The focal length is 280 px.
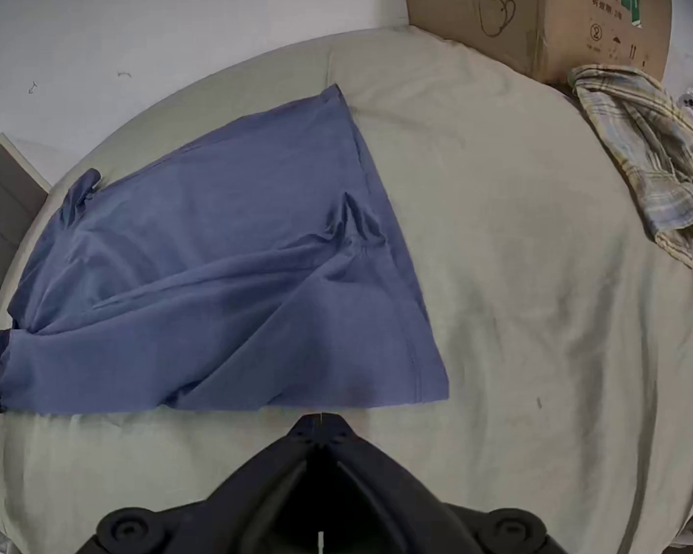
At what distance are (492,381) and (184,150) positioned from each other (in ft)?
1.429

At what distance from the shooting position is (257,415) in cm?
15.2

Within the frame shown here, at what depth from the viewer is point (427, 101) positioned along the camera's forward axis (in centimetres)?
29.8

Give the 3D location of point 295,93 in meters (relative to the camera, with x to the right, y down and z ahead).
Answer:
(-0.072, -0.287, 0.370)

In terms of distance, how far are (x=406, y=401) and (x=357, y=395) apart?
27mm

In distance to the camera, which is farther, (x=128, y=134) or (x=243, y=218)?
(x=128, y=134)

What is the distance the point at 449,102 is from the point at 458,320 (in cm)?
28.8

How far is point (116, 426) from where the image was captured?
0.157m

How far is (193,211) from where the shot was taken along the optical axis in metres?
0.242

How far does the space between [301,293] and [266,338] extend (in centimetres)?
3.5

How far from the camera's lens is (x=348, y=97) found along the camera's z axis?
32.9cm

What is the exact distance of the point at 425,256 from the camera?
0.590 ft

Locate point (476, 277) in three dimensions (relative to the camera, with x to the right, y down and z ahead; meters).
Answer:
(0.083, -0.001, 0.167)

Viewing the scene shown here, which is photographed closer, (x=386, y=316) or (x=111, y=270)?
(x=386, y=316)

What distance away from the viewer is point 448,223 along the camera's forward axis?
19.2 centimetres

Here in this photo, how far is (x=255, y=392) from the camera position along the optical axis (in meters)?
0.151

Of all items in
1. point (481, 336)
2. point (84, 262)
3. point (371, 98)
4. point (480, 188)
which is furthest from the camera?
point (371, 98)

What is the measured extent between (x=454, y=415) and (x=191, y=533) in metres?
0.129

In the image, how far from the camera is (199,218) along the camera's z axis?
23.5cm

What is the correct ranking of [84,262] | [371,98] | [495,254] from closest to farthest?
[495,254]
[84,262]
[371,98]

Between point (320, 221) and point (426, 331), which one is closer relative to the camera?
point (426, 331)

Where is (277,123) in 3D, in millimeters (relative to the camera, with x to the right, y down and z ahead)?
(-81, -192, 306)

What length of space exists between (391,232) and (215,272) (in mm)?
127
